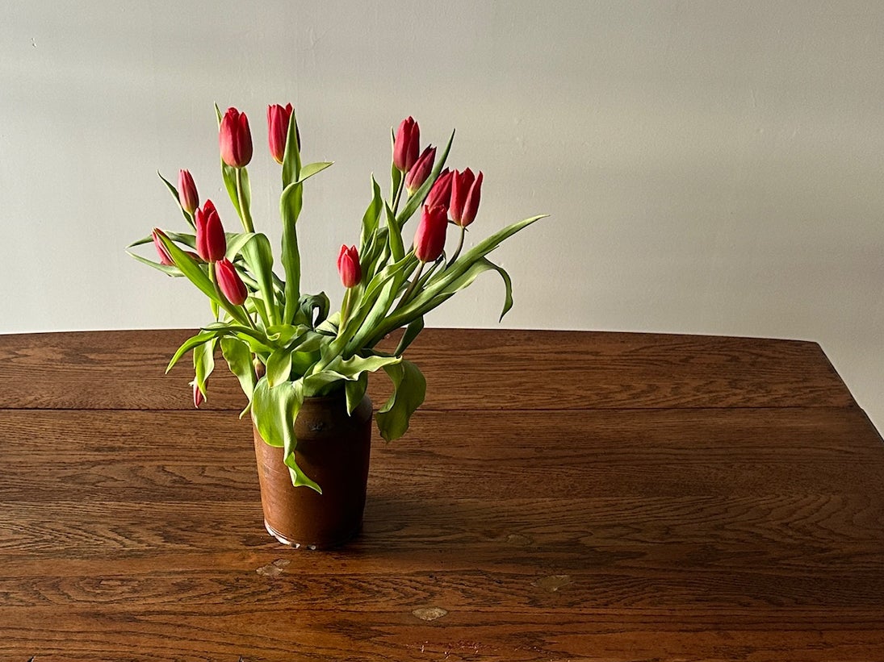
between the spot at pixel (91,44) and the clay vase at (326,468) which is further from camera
spot at pixel (91,44)
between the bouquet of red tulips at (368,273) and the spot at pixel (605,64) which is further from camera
spot at pixel (605,64)
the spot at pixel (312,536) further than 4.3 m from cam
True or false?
false
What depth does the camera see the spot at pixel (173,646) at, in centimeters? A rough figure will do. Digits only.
171
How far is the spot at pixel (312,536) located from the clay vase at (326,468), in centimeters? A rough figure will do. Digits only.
9
